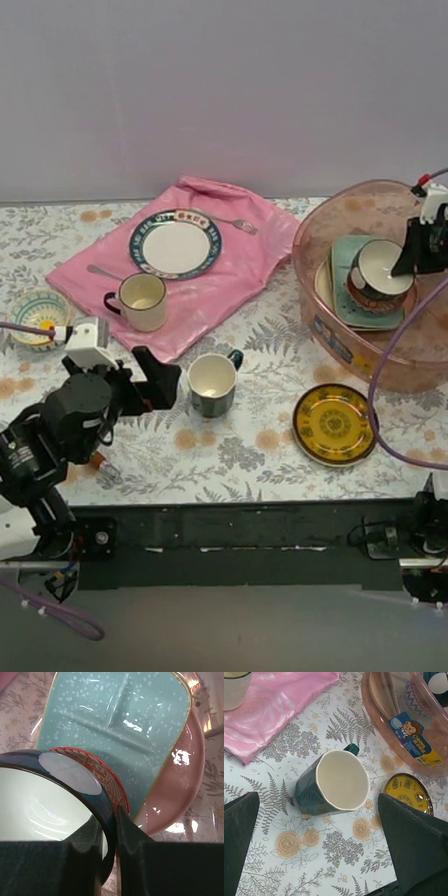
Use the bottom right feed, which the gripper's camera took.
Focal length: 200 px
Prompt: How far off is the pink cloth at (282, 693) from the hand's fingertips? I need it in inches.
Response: Roughly 11.5 inches.

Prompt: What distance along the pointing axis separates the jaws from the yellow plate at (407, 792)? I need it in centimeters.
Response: 17.9 centimeters.

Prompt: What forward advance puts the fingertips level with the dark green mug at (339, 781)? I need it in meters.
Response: Around 0.086 meters to go.

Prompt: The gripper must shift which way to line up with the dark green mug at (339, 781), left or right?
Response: Right, that's it.

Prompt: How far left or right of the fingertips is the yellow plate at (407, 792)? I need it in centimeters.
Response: From here, 19.9 centimeters right.

